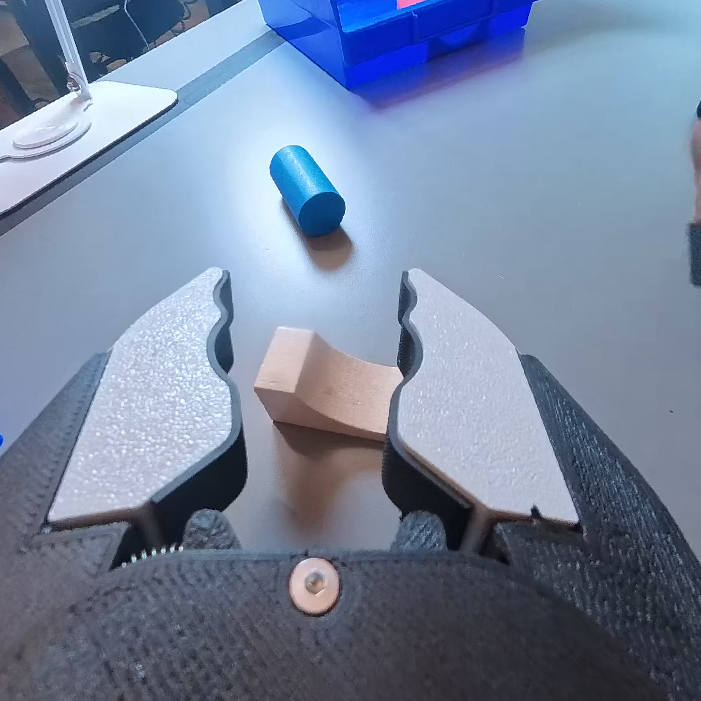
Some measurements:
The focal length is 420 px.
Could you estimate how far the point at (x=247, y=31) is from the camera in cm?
48.0 cm
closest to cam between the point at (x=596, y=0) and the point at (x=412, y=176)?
the point at (x=412, y=176)
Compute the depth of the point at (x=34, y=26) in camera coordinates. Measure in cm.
131.1 cm
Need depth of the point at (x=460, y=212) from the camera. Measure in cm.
24.2 cm
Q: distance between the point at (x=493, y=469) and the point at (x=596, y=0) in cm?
52.9 cm
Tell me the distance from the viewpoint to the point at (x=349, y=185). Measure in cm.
26.8 cm
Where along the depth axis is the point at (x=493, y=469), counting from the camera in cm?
7.3 cm
